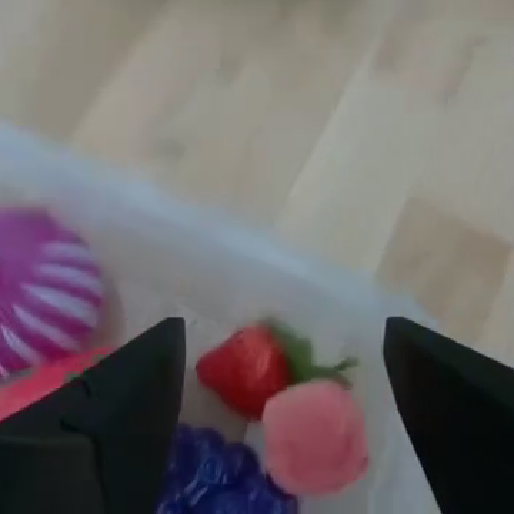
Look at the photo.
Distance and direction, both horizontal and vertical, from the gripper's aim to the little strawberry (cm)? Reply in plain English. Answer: Pointing the fingers straight at the little strawberry calls for a shift of 0.9 cm left and 2.6 cm down.
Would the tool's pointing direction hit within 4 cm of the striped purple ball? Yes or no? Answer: No.
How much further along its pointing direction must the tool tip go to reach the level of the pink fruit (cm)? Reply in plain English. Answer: Measured along the approach axis, the fingertips are short of the pink fruit by 0.7 cm.
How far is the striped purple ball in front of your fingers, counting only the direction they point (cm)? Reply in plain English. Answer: Moving straight along its axis, the tool tip reaches the level of the striped purple ball after 2.5 cm.
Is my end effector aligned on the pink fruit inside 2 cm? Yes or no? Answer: No.
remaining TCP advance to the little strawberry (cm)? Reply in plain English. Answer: To be level with the little strawberry, the gripper must still advance 3.0 cm.
